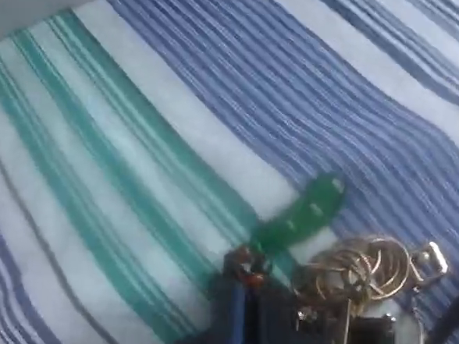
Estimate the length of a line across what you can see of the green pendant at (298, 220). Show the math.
Actual size ≈ 3.3 cm
Edge pixels: (261, 253), (343, 182)
Apparent size = √((343 - 261)² + (253 - 182)²) = 108 px
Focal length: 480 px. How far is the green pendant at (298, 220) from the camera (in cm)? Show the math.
Depth = focal length · actual size / apparent size = 480 · 3.3 / 108 = 14.7 cm
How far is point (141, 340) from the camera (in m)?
0.132
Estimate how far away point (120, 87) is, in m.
0.168
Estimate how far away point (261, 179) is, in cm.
15.1
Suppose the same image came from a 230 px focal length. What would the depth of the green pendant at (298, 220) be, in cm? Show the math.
Depth = focal length · actual size / apparent size = 230 · 3.3 / 108 = 7.0 cm
